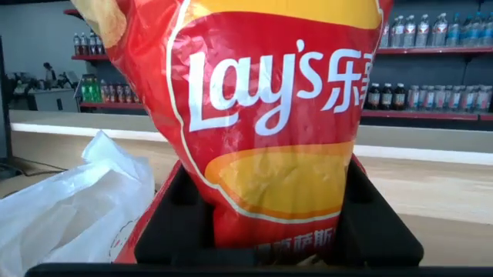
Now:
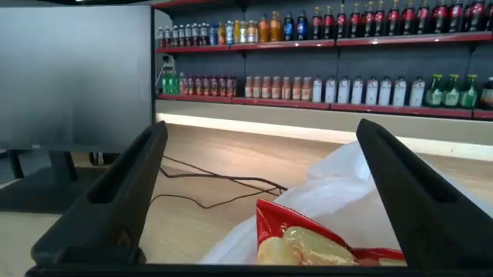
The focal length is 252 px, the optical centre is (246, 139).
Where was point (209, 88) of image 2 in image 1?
[131, 95]
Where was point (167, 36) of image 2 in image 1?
[83, 43]
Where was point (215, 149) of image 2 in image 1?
[65, 149]
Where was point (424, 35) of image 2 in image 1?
hidden
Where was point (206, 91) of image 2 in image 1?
[128, 98]
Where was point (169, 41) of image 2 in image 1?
[87, 48]
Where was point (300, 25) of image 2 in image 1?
hidden
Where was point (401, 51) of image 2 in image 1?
hidden
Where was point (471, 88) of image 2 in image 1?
hidden
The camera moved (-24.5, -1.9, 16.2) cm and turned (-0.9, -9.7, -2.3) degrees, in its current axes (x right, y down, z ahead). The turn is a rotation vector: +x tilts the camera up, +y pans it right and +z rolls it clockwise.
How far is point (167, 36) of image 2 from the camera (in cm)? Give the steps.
In image 1: (83, 43)
Lens distortion: small
Corrected for the turn = (83, 43) rotated by (0.9, 9.7, 2.3) degrees = (141, 42)
Shift in x = 141 − 167 = -26 px
Pixels from centre = 141 − 246 = -105 px
Depth = (focal length × move right − pixels from centre × move ahead) ÷ shift = (252 × (-24.5) − (-105) × 16.2) ÷ (-26) = (-6174 − (-1701)) ÷ (-26) = -4473 ÷ (-26) = 172.0 cm
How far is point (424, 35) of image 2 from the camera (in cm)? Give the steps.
In image 1: hidden, so can't triangulate
Depth ≈ 124.3 cm
